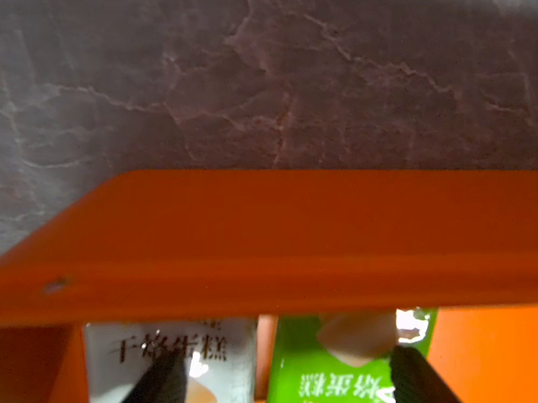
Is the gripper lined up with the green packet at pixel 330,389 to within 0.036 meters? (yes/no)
Yes.
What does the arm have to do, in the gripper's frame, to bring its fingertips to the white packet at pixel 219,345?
Left 0.018 meters, up 0.006 meters, forward 0.002 meters.
